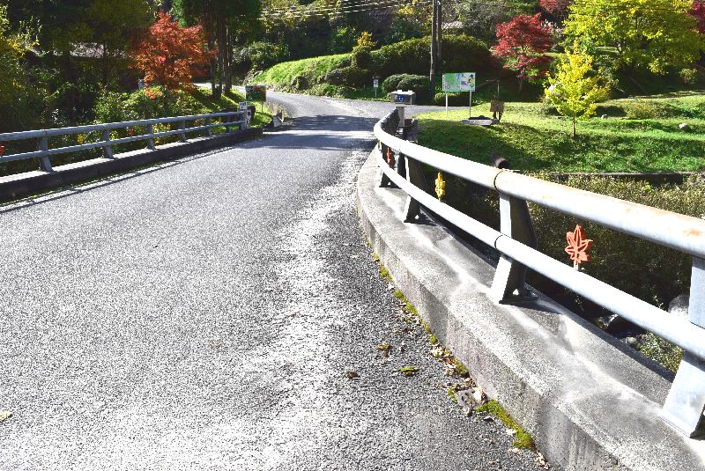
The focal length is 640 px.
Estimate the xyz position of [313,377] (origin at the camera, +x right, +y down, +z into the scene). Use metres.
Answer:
(-0.23, 0.84, 3.80)

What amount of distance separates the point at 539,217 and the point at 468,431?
508 inches

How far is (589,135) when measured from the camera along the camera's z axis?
92.3 ft

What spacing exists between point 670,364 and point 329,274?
14.3ft

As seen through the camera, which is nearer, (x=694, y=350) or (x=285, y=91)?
(x=694, y=350)

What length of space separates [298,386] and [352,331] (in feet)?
3.09

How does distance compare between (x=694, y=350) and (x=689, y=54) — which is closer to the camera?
(x=694, y=350)

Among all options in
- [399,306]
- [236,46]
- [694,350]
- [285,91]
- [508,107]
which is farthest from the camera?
[236,46]

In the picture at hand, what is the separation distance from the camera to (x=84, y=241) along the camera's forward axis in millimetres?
7430

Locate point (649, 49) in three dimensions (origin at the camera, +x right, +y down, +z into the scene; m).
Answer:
(19.91, -12.45, 42.81)

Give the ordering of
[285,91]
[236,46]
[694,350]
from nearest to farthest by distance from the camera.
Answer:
[694,350], [285,91], [236,46]

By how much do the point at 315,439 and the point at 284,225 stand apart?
213 inches

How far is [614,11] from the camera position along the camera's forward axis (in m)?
42.7

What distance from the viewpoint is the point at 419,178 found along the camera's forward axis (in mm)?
6379

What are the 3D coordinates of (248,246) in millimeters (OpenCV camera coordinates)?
(-1171, 129, 7172)

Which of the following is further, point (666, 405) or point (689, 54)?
point (689, 54)

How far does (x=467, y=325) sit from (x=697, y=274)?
1541 mm

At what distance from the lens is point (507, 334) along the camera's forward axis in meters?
3.48

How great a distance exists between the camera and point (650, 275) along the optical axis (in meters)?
14.1

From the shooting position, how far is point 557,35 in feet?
179

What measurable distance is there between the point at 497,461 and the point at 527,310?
1232 millimetres

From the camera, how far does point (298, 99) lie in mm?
48719

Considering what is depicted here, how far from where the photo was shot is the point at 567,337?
11.3 ft
